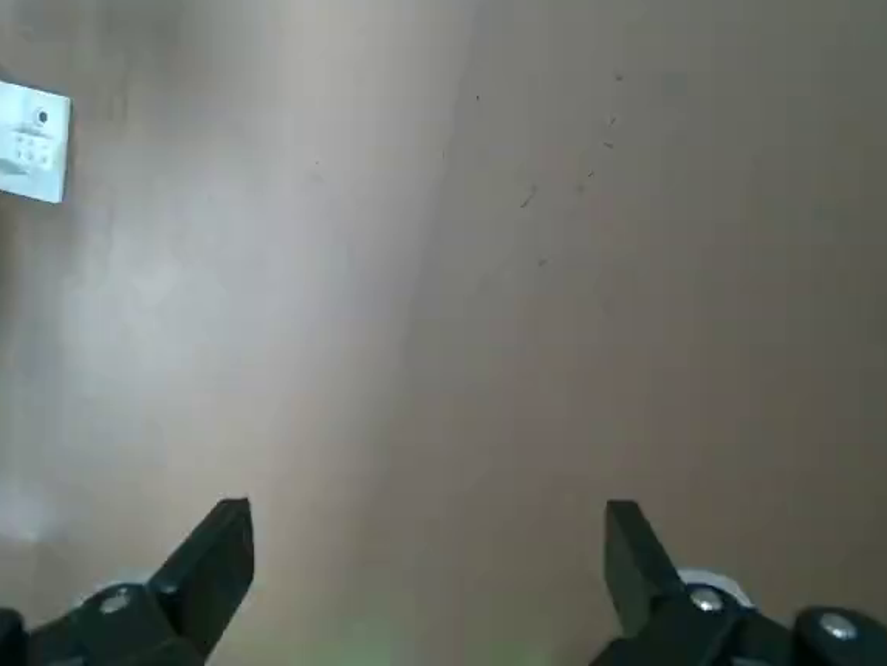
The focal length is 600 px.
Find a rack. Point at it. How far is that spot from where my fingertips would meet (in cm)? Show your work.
Where the fingertips would meet: at (433, 507), depth ~ 15.6 cm
Rack: at (16, 140), depth ~ 54.4 cm
Ahead = object depth - fingertip depth = 54.4 - 15.6 = 38.8 cm
Right of the fingertips ~ -40.4 cm
Down from the fingertips ~ -19.8 cm
Straight-line distance = sqrt(ahead**2 + right**2 + down**2) = sqrt(38.8**2 + (-40.4)**2 + (-19.8)**2) = 59.4 cm
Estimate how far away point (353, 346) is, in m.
0.58
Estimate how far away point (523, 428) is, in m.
0.58
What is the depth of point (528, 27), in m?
0.51
